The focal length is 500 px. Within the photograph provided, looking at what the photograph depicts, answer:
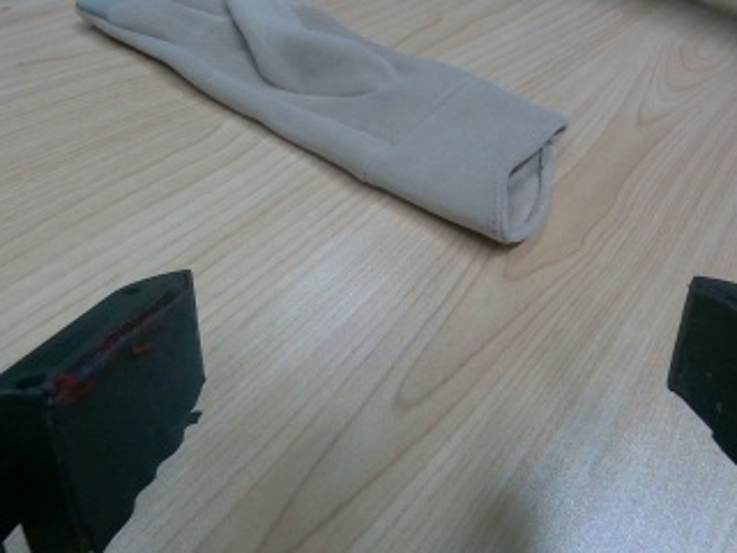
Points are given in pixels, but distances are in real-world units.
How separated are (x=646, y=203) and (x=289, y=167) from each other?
140mm

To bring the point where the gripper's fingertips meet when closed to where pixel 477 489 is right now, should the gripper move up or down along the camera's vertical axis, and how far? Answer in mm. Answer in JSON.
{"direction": "down", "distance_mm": 43}

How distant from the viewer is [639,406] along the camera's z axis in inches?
5.30

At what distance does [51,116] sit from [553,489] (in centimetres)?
22.3

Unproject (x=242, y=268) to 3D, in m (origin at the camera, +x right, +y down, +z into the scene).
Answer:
(-0.039, -0.002, 0.158)

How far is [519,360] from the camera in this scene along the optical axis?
0.14 metres

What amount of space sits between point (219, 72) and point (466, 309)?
159 millimetres

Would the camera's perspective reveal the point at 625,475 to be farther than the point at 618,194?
No

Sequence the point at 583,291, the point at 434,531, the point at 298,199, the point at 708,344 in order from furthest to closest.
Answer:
the point at 298,199
the point at 583,291
the point at 434,531
the point at 708,344

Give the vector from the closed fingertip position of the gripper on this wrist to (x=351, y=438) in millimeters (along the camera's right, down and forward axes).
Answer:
(-19, 33, 12)

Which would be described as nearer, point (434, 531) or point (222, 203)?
point (434, 531)

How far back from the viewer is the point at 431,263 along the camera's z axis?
16.4 centimetres

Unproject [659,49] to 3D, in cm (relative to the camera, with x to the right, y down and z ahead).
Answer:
(17.1, -13.3, 28.4)

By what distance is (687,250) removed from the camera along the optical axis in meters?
0.18

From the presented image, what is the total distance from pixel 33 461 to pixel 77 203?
0.446 feet

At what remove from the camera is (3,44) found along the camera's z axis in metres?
0.24

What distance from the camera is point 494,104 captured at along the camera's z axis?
0.23m

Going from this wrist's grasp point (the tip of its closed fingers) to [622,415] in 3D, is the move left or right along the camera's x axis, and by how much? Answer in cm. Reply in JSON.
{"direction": "right", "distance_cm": 5.5}

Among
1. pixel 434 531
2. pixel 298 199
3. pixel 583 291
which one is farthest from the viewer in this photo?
pixel 298 199

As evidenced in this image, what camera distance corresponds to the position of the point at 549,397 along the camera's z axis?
13.5 cm

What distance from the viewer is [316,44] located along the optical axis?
0.23 meters

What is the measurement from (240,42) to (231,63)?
0.52 inches

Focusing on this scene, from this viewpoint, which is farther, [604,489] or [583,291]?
[583,291]

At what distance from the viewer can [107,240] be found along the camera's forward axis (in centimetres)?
16.2

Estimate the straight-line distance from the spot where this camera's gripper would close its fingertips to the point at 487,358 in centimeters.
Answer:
3.8

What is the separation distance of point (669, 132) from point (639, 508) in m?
0.18

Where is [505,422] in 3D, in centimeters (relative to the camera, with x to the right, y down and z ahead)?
(3.6, 3.8, 13.0)
